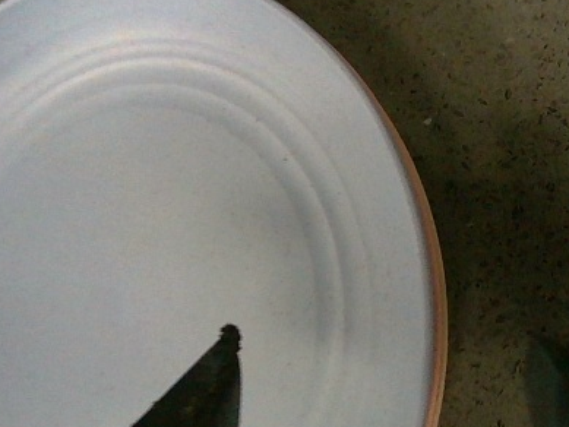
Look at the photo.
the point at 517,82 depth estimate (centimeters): 17.7
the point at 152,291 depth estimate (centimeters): 19.7
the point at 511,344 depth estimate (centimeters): 16.4
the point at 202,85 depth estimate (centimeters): 20.1
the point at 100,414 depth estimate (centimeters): 19.5
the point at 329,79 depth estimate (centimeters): 16.4
